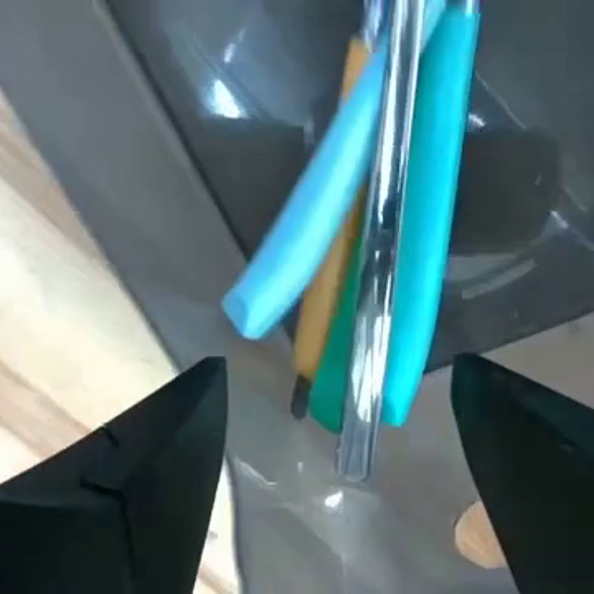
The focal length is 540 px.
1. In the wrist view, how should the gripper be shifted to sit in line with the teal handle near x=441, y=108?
19 millimeters right, 53 millimeters up.
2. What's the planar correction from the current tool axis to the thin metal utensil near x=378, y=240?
6 millimeters right, 25 millimeters up.
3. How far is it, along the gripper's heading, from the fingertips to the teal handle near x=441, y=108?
24 millimeters.
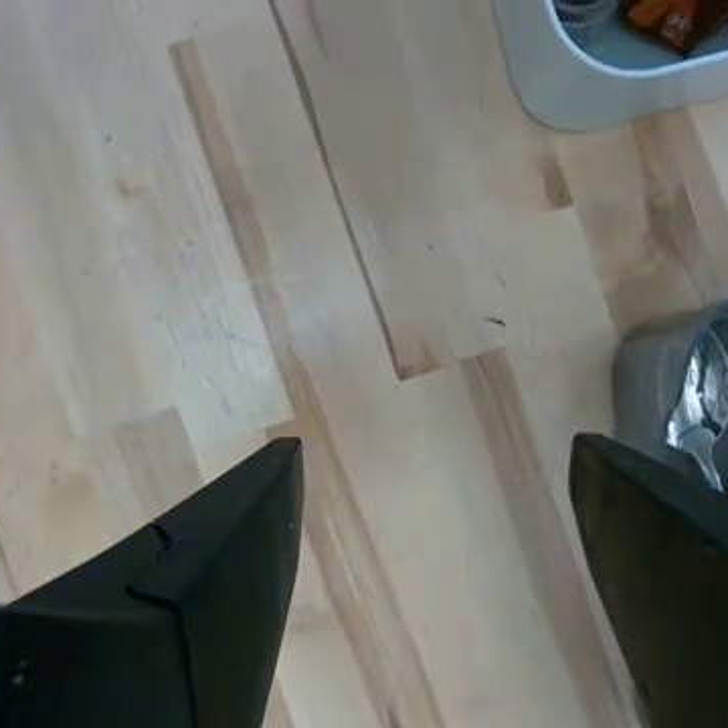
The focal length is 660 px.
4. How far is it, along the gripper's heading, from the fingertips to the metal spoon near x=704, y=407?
124 millimeters.
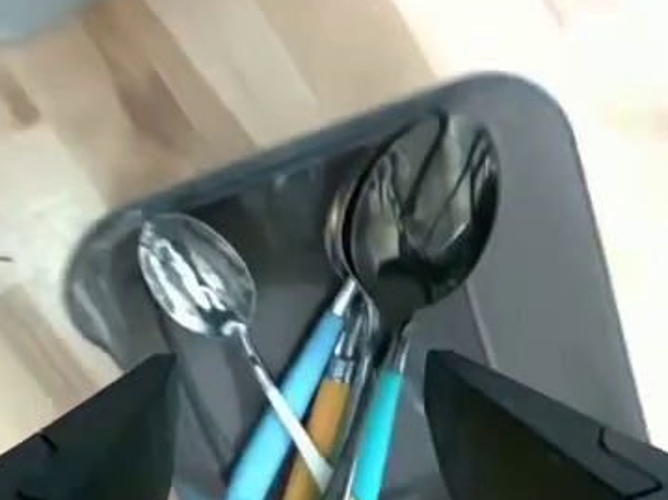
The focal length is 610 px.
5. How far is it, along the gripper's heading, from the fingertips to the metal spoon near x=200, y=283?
107 millimeters.
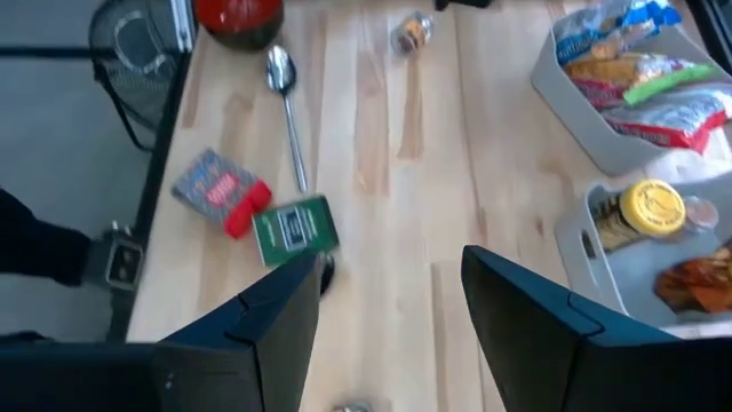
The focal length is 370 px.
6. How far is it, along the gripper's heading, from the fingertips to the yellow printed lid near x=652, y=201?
202 millimeters.
